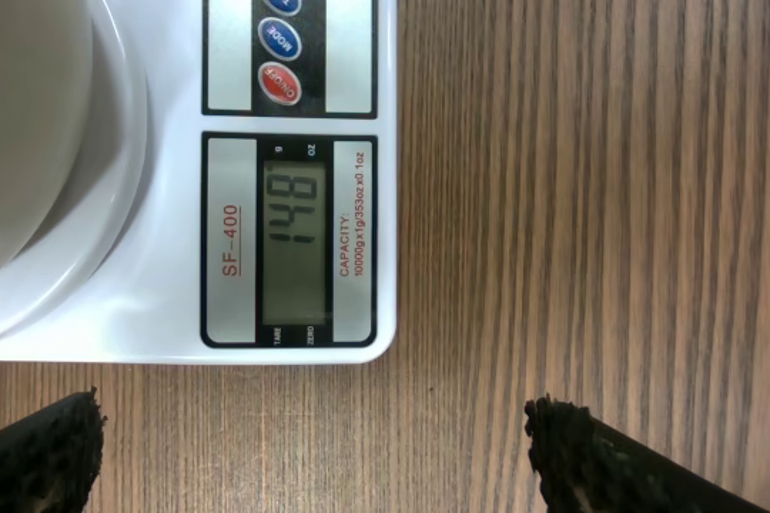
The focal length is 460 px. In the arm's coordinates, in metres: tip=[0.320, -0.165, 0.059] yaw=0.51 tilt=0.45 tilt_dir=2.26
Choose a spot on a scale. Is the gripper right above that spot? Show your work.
Scale: at (178, 214)
Where the gripper would land: (339, 361)
Error right in the image ≈ -0.051 m
Error up in the image ≈ 0.047 m
Image right, in the arm's axes = (cos(yaw), sin(yaw)) = (cos(0.51), sin(0.51)) = (0.873, 0.488)
Image up, in the arm's axes = (-sin(yaw), cos(yaw)) = (-0.488, 0.873)
Move = error right × image right + error up × image up = -0.051 × (0.873, 0.488) + 0.047 × (-0.488, 0.873) = (-0.067, 0.016) m
New position = tip + move = (0.320, -0.165) + (-0.067, 0.016) = (0.253, -0.149) m
Distance to move = √((-0.067)² + 0.016²) = 0.069 m
Lined up (within 0.02 m)? 0.069 ≥ 0.02, so no
